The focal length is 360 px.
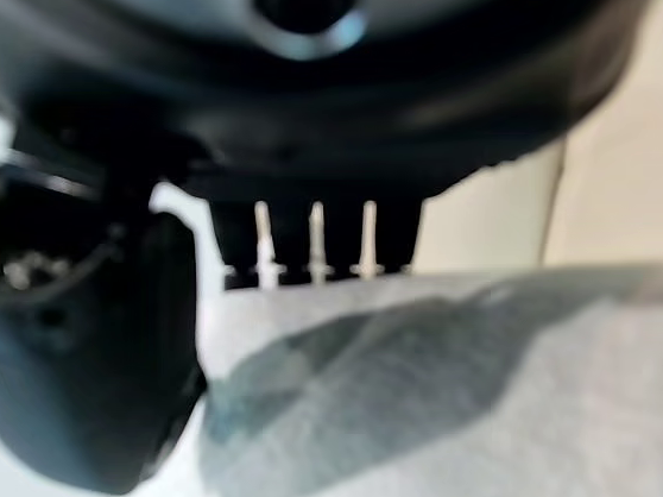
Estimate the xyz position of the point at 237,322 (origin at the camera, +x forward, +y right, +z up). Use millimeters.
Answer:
(94, -25, -20)

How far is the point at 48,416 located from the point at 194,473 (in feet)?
0.105

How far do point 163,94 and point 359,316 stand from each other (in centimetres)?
5.2

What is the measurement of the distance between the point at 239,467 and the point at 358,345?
1.39 inches

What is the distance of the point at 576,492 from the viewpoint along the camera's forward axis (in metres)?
0.045

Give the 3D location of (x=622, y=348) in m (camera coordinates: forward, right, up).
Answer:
(0.051, 0.043, -0.015)

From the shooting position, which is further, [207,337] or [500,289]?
[207,337]

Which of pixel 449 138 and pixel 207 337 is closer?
pixel 449 138

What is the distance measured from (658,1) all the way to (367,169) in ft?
1.676

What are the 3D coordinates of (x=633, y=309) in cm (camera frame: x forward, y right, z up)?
(5.3, 4.6, -0.9)

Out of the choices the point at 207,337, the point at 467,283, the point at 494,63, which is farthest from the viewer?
the point at 207,337

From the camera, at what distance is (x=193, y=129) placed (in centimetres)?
5.6

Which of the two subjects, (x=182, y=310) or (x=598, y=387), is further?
(x=182, y=310)

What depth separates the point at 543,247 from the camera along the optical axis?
17.86 inches

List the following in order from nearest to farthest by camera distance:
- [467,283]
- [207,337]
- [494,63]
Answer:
[494,63] < [467,283] < [207,337]

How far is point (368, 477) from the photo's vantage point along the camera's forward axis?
0.188 feet

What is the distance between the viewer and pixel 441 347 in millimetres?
63

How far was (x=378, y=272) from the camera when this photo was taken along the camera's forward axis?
0.113 m

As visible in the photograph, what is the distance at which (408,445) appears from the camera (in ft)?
0.186

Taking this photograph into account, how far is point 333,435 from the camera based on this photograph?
2.50 inches

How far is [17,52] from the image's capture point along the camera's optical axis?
48 millimetres

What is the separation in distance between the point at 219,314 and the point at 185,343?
0.068 feet
